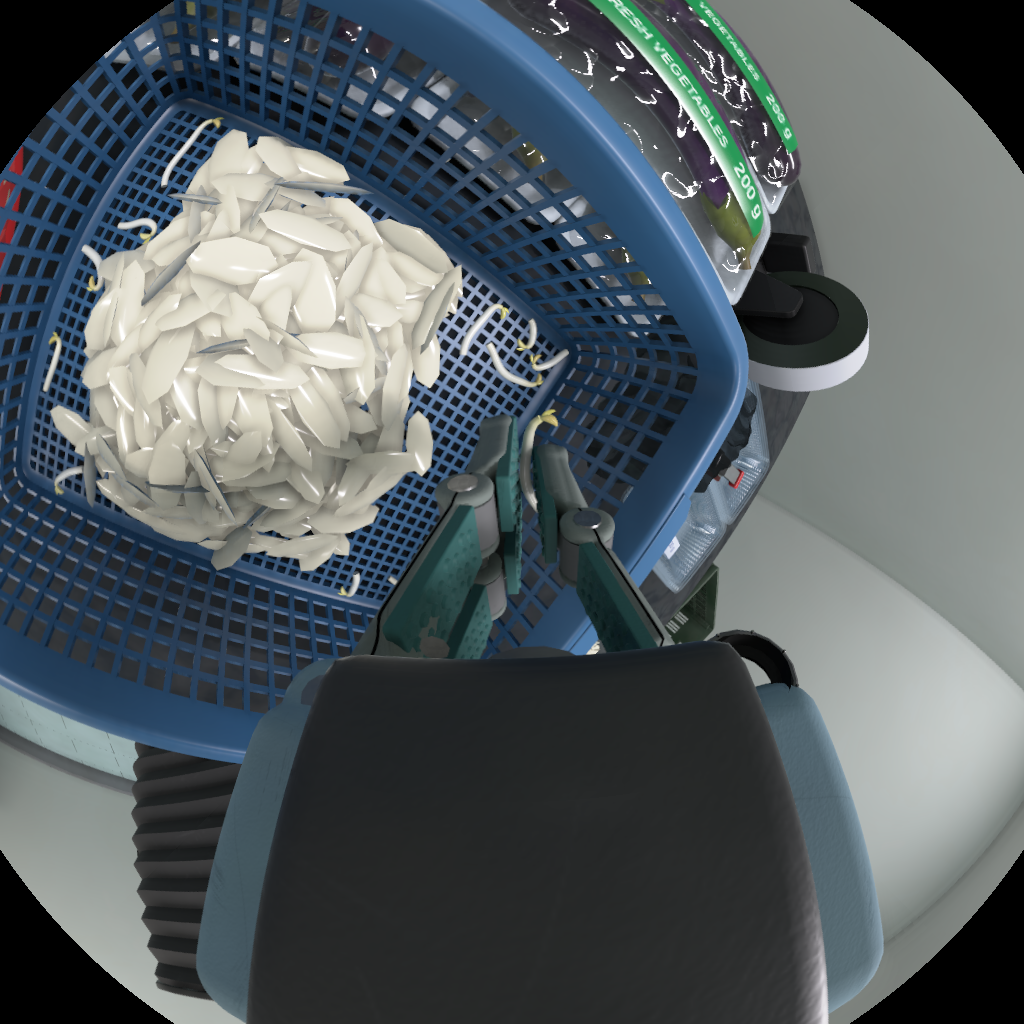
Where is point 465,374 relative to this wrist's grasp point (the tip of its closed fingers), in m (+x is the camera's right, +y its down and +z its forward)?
(-0.032, -0.069, 0.066)

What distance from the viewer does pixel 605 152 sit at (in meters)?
0.069

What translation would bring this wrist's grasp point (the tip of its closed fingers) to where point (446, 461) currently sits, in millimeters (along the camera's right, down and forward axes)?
(-45, -22, 87)

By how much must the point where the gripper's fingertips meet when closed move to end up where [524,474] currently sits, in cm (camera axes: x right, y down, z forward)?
(-0.1, -0.6, 1.1)

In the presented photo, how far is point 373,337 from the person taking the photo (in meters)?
0.149

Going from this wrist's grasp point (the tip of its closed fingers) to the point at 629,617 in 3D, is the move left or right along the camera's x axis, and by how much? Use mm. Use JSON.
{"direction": "right", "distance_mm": 18}

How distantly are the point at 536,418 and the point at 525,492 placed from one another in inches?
1.24

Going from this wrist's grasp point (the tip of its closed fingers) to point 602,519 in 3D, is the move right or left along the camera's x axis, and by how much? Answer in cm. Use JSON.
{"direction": "right", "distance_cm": 1.9}

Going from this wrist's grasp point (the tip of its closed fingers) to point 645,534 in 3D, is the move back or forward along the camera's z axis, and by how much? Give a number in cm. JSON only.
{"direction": "forward", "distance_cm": 3.1}

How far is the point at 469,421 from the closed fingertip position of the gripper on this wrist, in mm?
103

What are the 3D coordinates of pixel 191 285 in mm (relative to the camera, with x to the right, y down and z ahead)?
(-125, -88, 85)

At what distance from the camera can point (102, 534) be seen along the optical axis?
0.121 meters

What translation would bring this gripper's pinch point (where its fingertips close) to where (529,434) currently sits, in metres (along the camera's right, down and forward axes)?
(0.001, -0.020, 0.001)

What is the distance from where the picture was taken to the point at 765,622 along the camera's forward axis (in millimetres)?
1391

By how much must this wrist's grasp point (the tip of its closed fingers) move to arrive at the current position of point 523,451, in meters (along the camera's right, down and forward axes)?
(-0.001, -0.014, 0.005)

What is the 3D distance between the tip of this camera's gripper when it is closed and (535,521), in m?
0.077

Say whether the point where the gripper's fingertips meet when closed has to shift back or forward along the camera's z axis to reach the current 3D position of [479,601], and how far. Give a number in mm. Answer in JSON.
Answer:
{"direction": "back", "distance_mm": 38}

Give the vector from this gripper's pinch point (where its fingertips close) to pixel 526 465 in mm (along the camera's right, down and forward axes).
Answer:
(0, -9, 8)
